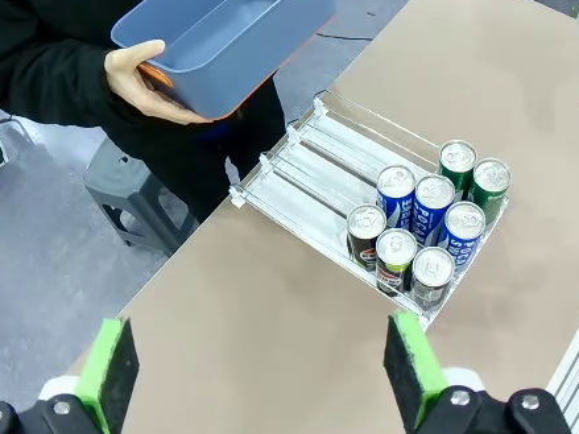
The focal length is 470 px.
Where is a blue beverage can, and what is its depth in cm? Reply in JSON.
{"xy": [396, 182], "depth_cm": 59.9}
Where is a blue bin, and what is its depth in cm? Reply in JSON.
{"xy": [235, 15], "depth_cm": 68.1}
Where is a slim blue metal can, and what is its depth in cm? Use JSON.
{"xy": [463, 228], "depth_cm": 54.2}
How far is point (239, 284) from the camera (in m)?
0.723
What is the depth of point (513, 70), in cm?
81.5
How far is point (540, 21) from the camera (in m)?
0.867
